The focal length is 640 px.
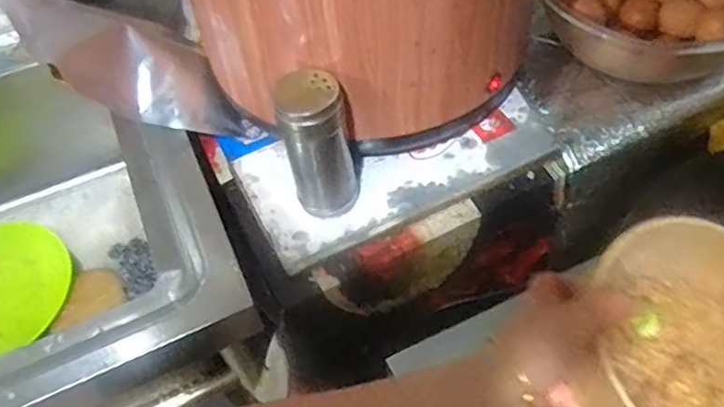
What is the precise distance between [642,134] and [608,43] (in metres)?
0.112

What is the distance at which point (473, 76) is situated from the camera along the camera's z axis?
0.635 metres

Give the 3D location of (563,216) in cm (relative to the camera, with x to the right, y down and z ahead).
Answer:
(23.8, 1.5, 75.2)

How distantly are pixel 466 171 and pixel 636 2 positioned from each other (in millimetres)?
289

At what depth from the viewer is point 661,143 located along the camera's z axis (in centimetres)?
74.5

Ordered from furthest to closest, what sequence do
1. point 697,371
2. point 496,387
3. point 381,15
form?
point 381,15 > point 697,371 > point 496,387

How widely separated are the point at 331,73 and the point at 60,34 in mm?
272

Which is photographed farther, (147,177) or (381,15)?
(147,177)

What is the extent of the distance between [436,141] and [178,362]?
353mm

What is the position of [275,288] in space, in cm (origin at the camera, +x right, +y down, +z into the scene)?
(-8.6, 8.5, 63.9)

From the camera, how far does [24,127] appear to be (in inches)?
34.97

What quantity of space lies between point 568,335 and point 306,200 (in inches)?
14.27

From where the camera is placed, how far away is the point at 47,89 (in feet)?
2.816

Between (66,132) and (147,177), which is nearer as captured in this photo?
(147,177)

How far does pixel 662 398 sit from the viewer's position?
40.3 cm

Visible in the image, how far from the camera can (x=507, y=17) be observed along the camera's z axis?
61.4cm

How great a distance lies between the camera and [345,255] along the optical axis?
652mm

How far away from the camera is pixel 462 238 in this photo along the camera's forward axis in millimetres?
699

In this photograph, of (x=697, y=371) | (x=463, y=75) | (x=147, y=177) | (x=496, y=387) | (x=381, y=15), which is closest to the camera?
(x=496, y=387)

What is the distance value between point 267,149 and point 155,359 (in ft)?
0.858

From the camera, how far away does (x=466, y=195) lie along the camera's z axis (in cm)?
68.3

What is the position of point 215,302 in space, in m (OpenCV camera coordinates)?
(-0.134, 0.090, 0.584)

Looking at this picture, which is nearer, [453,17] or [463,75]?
[453,17]
